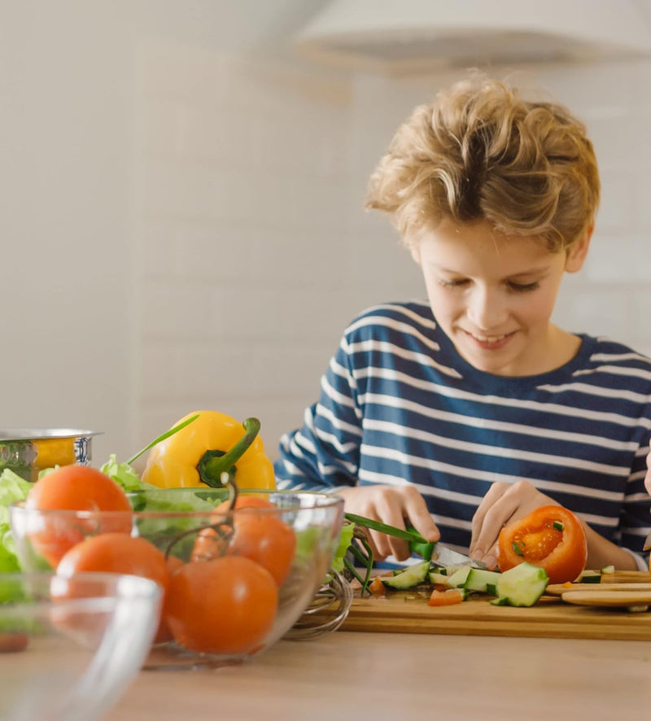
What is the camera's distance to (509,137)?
1.34 metres

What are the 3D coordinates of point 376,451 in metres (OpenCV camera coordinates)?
(0.08, 0.15, 1.62)

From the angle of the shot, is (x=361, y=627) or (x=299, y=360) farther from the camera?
(x=299, y=360)

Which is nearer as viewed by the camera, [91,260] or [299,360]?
[91,260]

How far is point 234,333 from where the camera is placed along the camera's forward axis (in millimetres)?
2385

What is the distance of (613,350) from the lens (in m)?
1.59

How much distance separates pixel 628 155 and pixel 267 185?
87cm

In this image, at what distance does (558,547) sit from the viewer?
3.18ft

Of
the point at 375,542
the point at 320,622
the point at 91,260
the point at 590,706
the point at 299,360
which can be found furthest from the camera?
the point at 299,360

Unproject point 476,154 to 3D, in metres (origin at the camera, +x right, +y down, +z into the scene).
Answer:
(0.21, -0.28, 1.34)

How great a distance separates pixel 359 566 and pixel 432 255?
1.42ft

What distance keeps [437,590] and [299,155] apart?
5.69 feet

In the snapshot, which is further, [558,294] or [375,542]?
[558,294]

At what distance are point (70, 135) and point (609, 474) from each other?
1.30 m

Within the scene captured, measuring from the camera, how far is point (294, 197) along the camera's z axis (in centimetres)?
249

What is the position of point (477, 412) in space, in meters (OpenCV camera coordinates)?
(0.24, 0.08, 1.57)

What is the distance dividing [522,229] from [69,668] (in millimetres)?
959

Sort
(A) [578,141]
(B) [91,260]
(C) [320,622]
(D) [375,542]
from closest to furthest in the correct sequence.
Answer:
(C) [320,622], (D) [375,542], (A) [578,141], (B) [91,260]

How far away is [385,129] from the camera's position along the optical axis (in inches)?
102

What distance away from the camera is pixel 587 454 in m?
1.52

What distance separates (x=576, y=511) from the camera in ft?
4.99

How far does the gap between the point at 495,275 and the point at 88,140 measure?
3.74ft

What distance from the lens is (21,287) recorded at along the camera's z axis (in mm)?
2004
